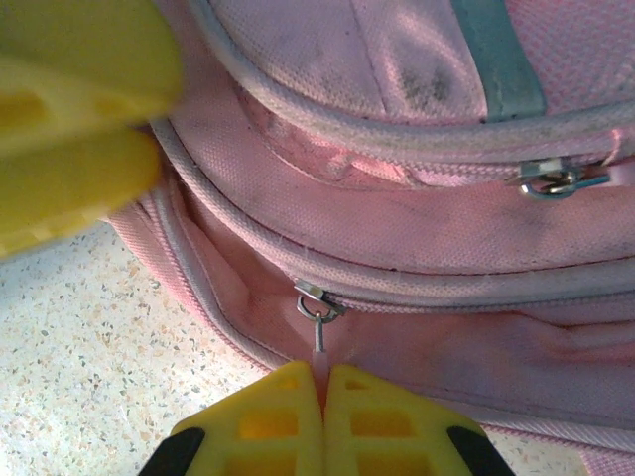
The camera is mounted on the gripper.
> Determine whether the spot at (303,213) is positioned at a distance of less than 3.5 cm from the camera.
no
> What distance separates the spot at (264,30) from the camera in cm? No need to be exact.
Estimated at 7 cm.
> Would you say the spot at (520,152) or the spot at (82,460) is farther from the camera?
The spot at (82,460) is farther.
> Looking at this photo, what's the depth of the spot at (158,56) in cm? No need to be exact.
Roughly 6 cm from the viewpoint.
